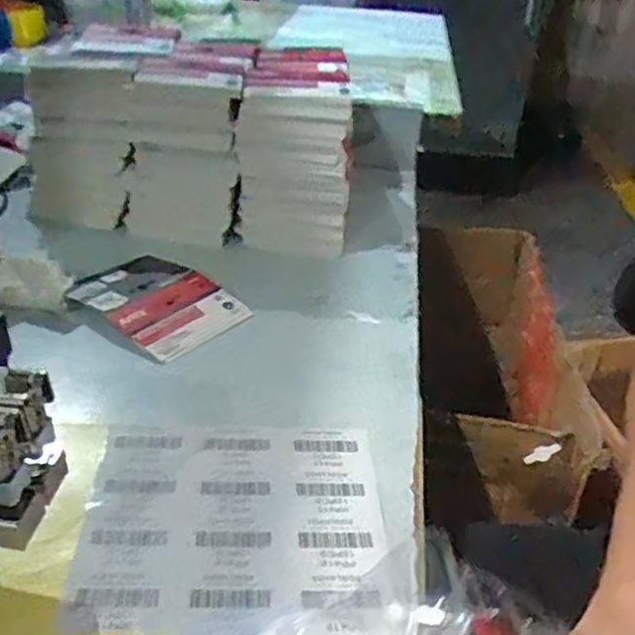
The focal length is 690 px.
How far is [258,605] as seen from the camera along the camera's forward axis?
0.360 m

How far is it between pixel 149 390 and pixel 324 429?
0.433ft

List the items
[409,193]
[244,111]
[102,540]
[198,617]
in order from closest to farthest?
[198,617] → [102,540] → [244,111] → [409,193]

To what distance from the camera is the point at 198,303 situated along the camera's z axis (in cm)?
58.5

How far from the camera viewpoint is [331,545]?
39.7cm

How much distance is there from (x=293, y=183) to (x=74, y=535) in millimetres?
399

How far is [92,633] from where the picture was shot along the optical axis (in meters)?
0.336

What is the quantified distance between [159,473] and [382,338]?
0.233 metres

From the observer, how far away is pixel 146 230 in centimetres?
73.6

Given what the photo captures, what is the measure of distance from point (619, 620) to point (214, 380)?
321 mm

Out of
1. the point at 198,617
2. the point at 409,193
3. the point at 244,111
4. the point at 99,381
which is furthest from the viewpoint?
the point at 409,193

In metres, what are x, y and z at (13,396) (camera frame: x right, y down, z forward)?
(-0.140, 0.037, 0.309)

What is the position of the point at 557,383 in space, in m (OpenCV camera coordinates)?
(0.263, 0.072, 0.758)

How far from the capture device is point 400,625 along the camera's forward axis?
35.3 cm

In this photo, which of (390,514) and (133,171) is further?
(133,171)

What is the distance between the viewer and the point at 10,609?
34.0 centimetres

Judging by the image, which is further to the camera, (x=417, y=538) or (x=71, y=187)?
(x=71, y=187)

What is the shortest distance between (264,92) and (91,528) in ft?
1.446

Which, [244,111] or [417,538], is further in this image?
[244,111]

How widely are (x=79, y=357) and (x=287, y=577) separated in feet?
0.836

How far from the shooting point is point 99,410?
1.547ft

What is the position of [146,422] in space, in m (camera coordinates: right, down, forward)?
(-0.119, 0.073, 0.469)

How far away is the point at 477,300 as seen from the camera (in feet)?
3.549
